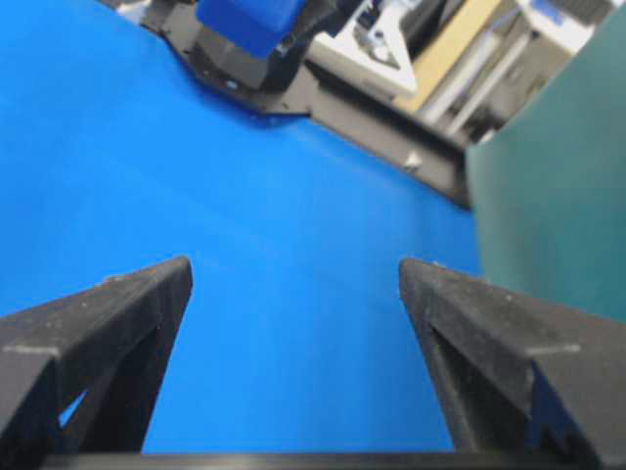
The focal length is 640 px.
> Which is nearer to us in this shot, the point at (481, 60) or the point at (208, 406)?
The point at (208, 406)
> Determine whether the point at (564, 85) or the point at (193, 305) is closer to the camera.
The point at (193, 305)
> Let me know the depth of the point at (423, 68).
Roughly 252.6 centimeters
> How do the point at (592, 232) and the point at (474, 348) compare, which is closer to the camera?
The point at (474, 348)
